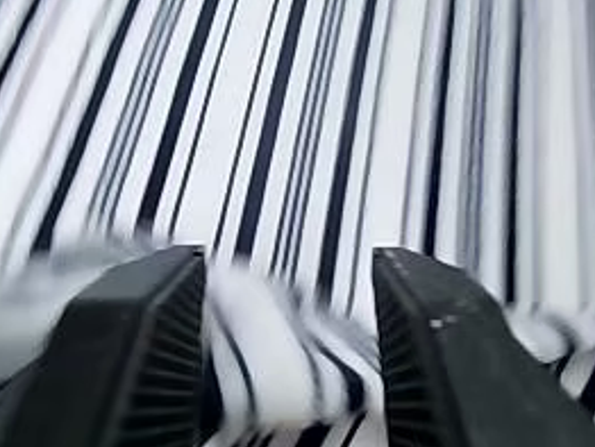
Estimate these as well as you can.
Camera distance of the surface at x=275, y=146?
It's about 14.9 centimetres away.
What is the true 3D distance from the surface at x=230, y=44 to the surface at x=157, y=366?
About 10.5 centimetres, straight-line.
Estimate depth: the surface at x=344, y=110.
Around 15.6 centimetres.
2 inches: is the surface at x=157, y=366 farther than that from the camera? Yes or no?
Yes.
